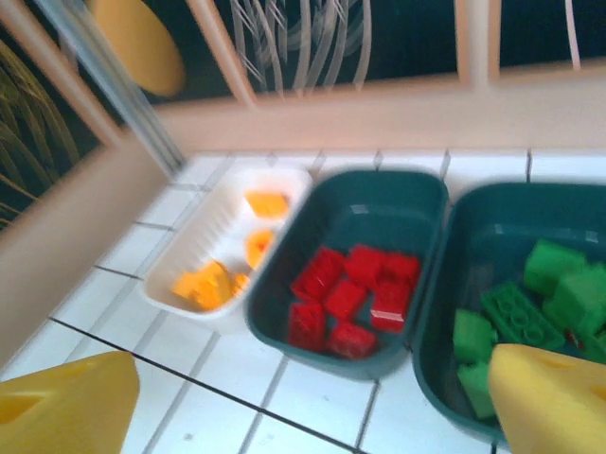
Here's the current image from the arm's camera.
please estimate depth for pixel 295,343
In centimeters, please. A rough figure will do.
It's 38 centimeters away.
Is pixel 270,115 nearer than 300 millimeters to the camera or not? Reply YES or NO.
NO
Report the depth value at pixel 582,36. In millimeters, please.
365 millimeters or so.
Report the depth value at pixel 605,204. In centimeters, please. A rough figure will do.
The camera is 34 centimeters from pixel 605,204.
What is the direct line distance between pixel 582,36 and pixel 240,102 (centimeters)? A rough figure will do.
Straight line: 46 centimeters.
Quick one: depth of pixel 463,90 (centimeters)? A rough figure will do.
That's 45 centimeters.
